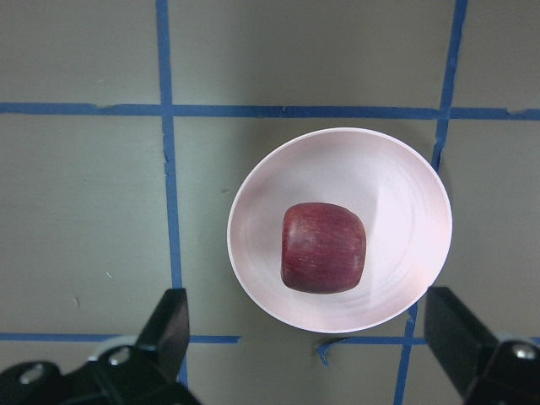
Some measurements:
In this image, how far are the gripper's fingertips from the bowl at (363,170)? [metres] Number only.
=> 0.210
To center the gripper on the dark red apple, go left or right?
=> right
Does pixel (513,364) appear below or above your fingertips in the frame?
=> Below
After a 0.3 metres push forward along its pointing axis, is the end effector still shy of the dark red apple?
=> No
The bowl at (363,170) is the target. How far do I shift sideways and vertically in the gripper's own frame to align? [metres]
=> right 0.060 / up 0.025
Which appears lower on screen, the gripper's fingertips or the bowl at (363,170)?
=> The gripper's fingertips
